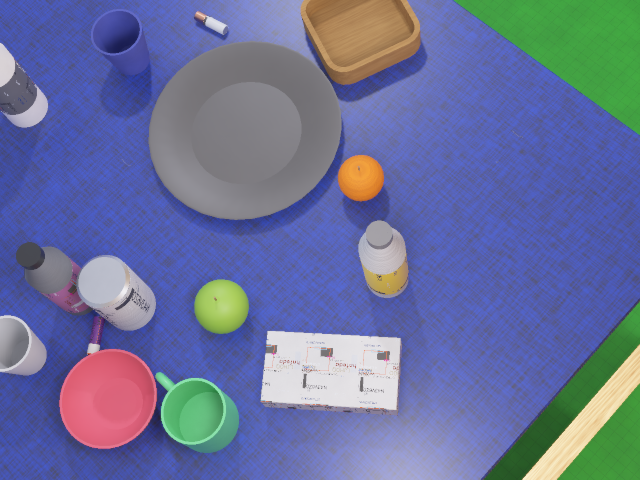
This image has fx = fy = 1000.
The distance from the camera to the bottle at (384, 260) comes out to 1.14 m.
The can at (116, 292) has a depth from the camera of 1.18 m.
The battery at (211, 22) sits 1.41 m from the camera.
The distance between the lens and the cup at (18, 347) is 1.30 m.
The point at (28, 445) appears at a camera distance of 1.26 m.
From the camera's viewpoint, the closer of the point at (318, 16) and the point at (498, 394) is the point at (498, 394).
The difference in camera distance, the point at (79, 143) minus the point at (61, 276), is 0.20 m.
